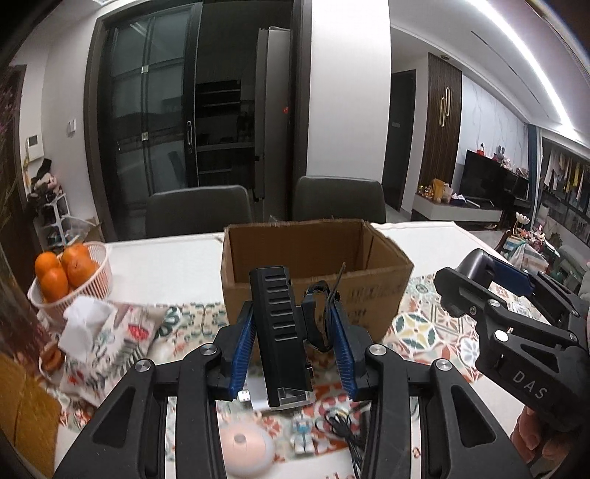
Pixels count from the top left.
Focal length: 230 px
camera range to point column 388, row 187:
320.9 cm
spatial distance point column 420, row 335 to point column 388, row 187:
334.0 cm
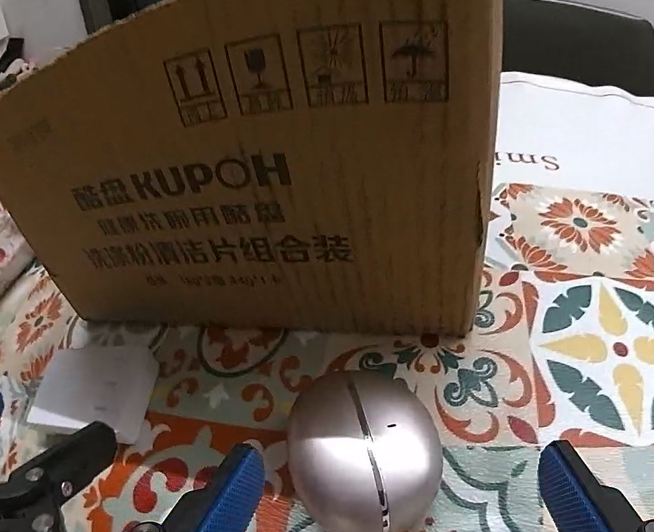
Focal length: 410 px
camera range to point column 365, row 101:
10.7 cm
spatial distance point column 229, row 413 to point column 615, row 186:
29.1 cm
